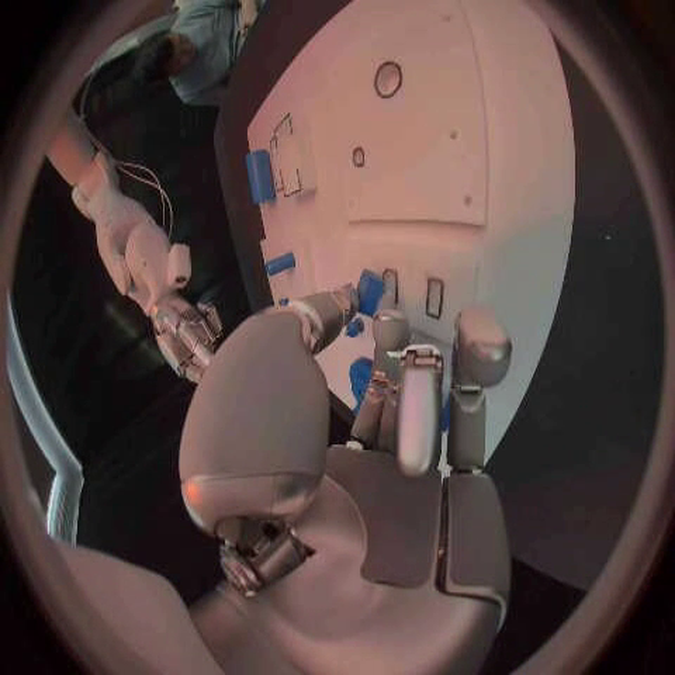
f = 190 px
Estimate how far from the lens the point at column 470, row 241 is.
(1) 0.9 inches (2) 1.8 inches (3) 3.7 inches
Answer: (3) 3.7 inches
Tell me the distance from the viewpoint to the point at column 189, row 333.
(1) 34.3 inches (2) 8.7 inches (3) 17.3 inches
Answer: (2) 8.7 inches
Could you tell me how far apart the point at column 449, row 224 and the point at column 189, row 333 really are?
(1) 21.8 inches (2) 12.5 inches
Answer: (2) 12.5 inches
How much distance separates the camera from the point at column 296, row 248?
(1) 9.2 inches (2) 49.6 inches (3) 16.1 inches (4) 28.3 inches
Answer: (1) 9.2 inches
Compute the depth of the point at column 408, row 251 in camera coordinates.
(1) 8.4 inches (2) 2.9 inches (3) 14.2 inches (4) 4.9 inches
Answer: (4) 4.9 inches
